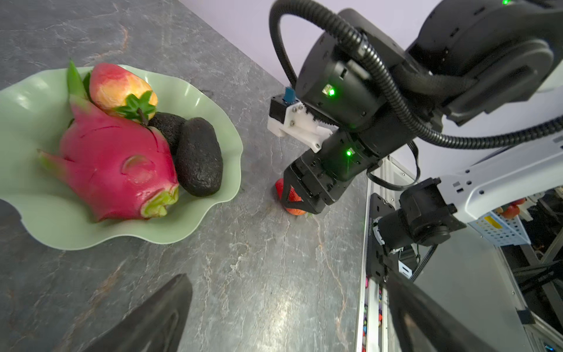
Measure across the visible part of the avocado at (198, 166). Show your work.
Physical size ≈ 8.9 cm
Edge pixels: (190, 119), (204, 195)
Apparent size = √((204 - 190)² + (195 - 119)²) = 77 px
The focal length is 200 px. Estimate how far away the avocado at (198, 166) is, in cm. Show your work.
Depth = focal length × physical size / apparent size = 200 × 8.9 / 77 = 23.1 cm
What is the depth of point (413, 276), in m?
0.40
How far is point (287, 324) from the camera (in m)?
0.25
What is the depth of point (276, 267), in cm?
27.7
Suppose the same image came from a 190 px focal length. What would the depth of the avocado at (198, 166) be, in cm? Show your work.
Depth = focal length × physical size / apparent size = 190 × 8.9 / 77 = 22.0 cm
